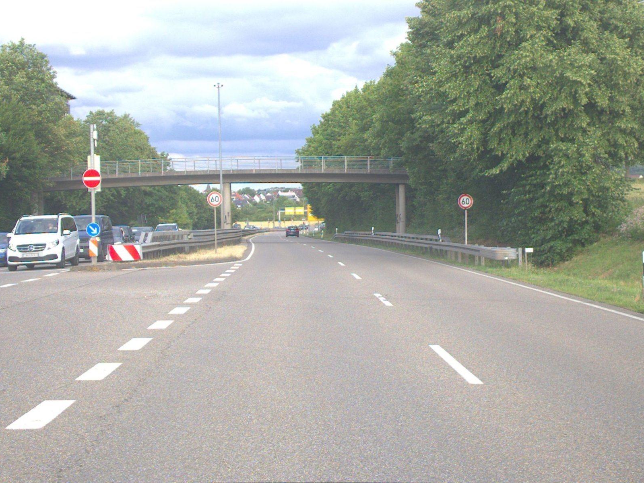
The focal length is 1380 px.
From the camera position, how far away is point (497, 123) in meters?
48.1

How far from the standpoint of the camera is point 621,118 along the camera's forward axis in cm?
4736

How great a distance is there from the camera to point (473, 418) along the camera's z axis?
10668 millimetres

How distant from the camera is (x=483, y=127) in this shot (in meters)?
47.0

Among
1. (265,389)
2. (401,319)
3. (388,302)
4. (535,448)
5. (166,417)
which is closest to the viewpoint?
(535,448)

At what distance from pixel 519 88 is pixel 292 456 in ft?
127

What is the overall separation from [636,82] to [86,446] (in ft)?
129

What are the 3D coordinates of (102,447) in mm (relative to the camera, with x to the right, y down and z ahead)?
(-1473, 1369, 9218)

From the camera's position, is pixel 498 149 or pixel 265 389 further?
pixel 498 149

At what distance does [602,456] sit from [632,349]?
302 inches

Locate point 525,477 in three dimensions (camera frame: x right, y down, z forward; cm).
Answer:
(120, 139, 817)

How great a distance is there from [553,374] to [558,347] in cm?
278

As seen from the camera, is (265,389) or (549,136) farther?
(549,136)

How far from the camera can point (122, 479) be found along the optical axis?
8137mm

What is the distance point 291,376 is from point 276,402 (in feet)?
6.27

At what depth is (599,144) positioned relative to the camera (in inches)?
1808

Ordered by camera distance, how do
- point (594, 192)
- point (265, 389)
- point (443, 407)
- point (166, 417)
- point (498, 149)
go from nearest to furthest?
1. point (166, 417)
2. point (443, 407)
3. point (265, 389)
4. point (594, 192)
5. point (498, 149)

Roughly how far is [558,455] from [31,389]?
5.39 meters

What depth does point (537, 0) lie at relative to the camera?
47.4 meters

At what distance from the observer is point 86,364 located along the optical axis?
573 inches

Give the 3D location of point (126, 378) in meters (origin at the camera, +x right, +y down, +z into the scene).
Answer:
(-1.89, 1.31, 13.32)

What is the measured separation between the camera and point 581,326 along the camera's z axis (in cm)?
2002

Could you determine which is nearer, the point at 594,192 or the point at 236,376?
the point at 236,376
